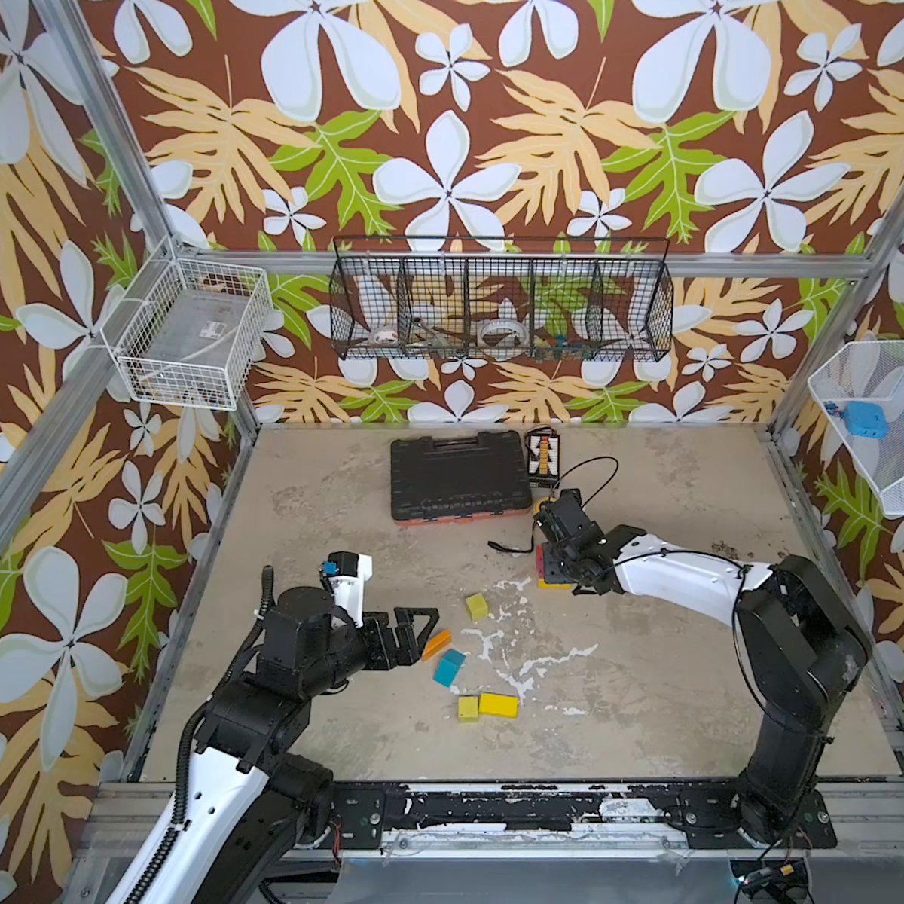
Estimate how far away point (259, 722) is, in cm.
51.7
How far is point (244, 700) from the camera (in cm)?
53.2
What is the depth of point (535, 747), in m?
0.819
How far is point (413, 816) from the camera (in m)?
0.761
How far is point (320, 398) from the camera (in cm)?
121.7
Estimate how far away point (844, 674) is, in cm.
49.7
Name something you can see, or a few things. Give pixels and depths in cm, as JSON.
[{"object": "yellow rectangular block", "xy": [504, 706], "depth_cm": 84.4}, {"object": "lime cube block", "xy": [477, 604], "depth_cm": 93.2}, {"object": "black base rail", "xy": [341, 811], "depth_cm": 75.5}, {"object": "orange bar block", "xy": [438, 642], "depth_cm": 89.1}, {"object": "small black bit holder", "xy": [542, 444], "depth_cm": 117.6}, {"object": "teal block", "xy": [450, 661], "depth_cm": 87.3}]
